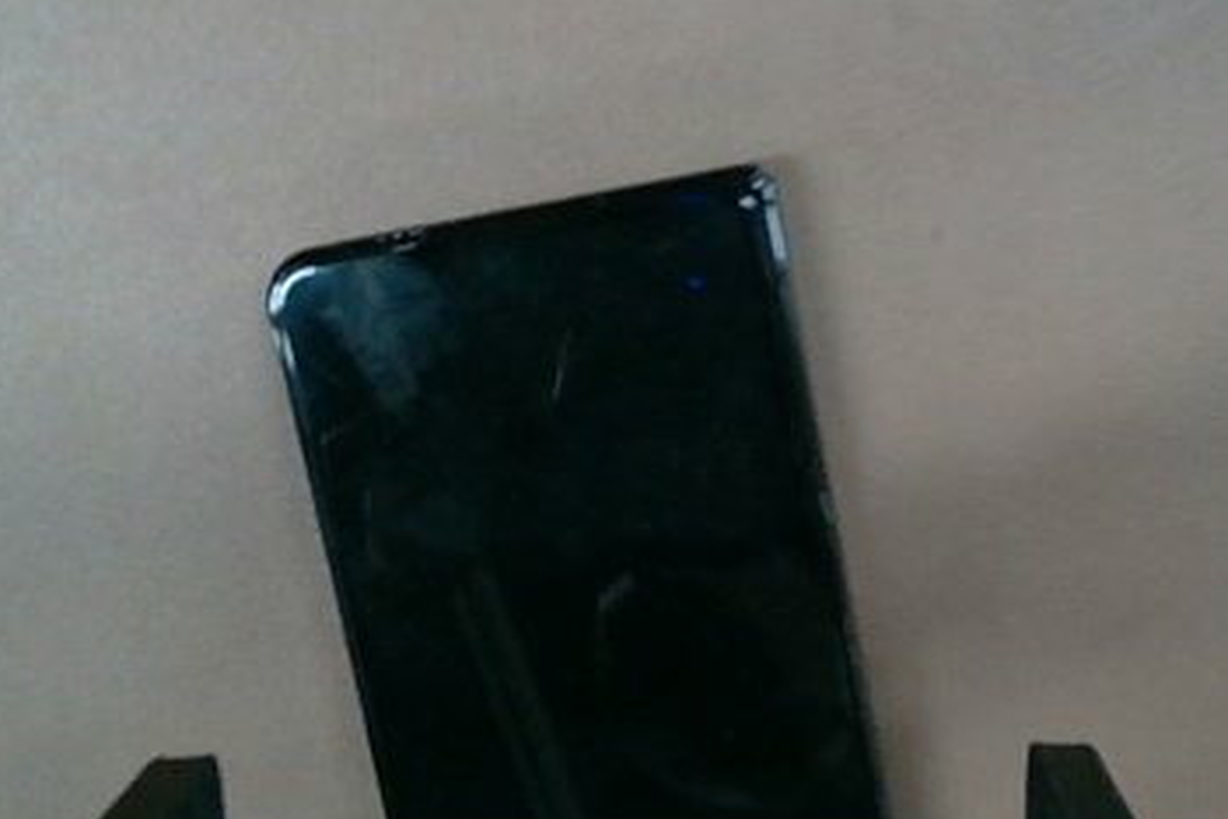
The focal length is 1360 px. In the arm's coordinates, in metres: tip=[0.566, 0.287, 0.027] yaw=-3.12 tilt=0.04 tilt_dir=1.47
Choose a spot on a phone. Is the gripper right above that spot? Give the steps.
Phone: pixel (554, 421)
Spot straight below the gripper: (645, 682)
Error right in the image ≈ -0.011 m
Error up in the image ≈ 0.038 m
Image right, in the arm's axes = (cos(yaw), sin(yaw)) = (cos(-3.12), sin(-3.12)) = (-1.000, -0.022)
Image up, in the arm's axes = (-sin(yaw), cos(yaw)) = (0.022, -1.000)
Move = error right × image right + error up × image up = -0.011 × (-1.000, -0.022) + 0.038 × (0.022, -1.000) = (0.012, -0.038) m
Target = tip + move = (0.566, 0.287) + (0.012, -0.038) = (0.578, 0.249) m
Distance to move = √(0.012² + (-0.038)²) = 0.040 m
Lined up (within 0.02 m)? 0.040 ≥ 0.02, so no
